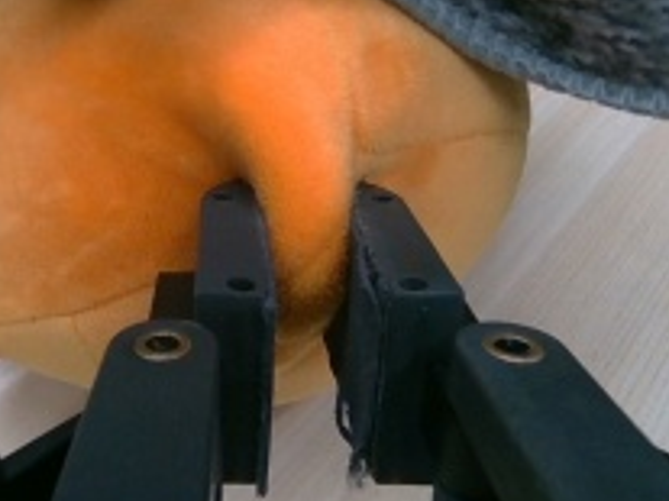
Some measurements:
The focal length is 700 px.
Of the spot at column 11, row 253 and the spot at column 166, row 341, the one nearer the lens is the spot at column 166, row 341.
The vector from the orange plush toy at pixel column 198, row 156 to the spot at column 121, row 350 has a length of 0.03 meters.
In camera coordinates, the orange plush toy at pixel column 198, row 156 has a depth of 0.09 meters.
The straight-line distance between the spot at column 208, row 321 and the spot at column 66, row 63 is 0.04 meters.
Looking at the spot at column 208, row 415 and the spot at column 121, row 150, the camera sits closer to the spot at column 208, row 415.
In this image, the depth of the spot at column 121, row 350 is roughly 0.07 meters.
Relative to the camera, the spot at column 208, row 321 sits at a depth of 0.07 meters.
